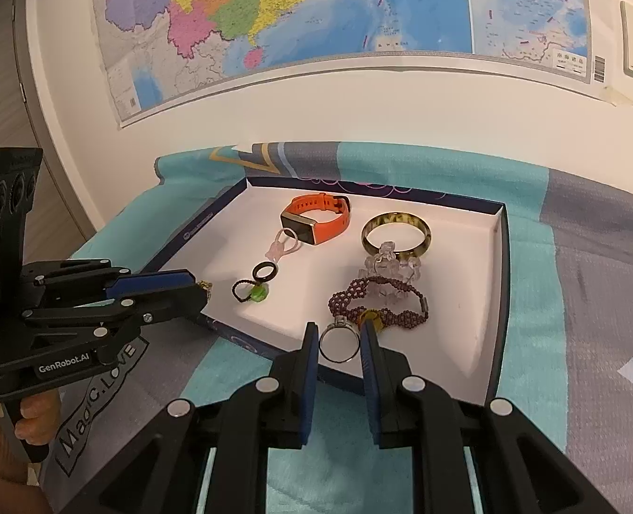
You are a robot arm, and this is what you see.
please estimate depth for the shallow dark-rimmed box lid at (500, 264)

186 millimeters

Looking at this photo, is pixel (282, 397) or pixel (124, 413) farther from where the picture was taken?

pixel (124, 413)

How far does pixel (443, 40) lie from the point of view of this shot?

212 millimeters

which is deeper pixel (341, 379) or pixel (178, 374)

pixel (178, 374)

